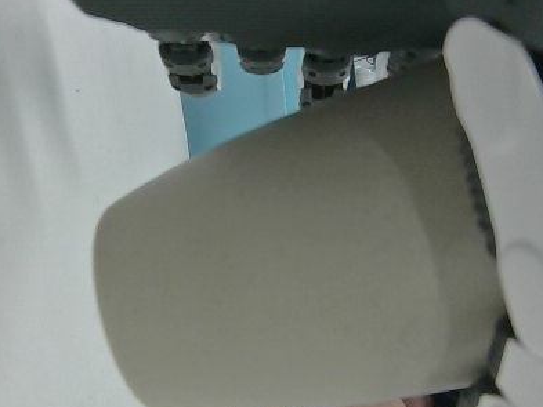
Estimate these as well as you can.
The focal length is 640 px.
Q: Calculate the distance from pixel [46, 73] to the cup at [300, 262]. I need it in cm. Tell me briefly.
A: Just about 21.8cm.
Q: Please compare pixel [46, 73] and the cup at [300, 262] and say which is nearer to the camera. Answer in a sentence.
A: I'd say the cup at [300, 262].
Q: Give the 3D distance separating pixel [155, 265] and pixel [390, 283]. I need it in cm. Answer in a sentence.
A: It's about 4.5cm.
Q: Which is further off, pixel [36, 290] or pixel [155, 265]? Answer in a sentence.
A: Pixel [36, 290] is deeper.
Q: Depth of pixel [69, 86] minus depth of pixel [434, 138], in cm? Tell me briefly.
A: Roughly 20.3cm farther from the camera.
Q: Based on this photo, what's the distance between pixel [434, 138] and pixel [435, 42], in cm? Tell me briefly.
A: Estimated: 1.6cm.
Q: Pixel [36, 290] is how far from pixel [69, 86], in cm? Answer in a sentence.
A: It's about 10.7cm.
